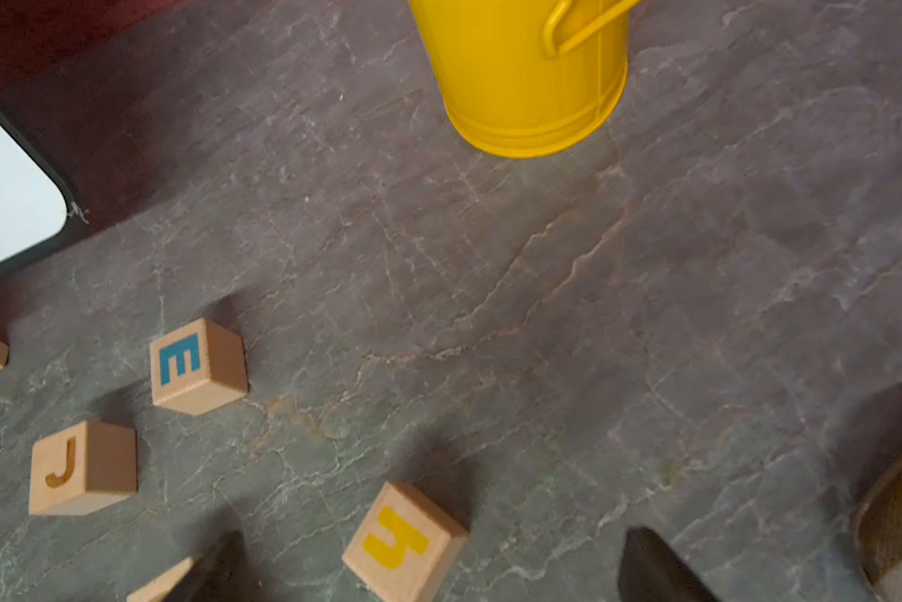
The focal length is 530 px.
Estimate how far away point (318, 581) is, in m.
0.210
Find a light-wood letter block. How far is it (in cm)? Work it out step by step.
Pixel: (408, 542)
Edges: (361, 524), (446, 575)
Apparent span = √((446 - 361)² + (575 - 524)²) = 99 px
True span ≈ 3.3 cm
Depth = focal length × true span / apparent span = 530 × 3.3 / 99 = 17.7 cm
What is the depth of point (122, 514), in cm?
24.5
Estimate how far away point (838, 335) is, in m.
0.191
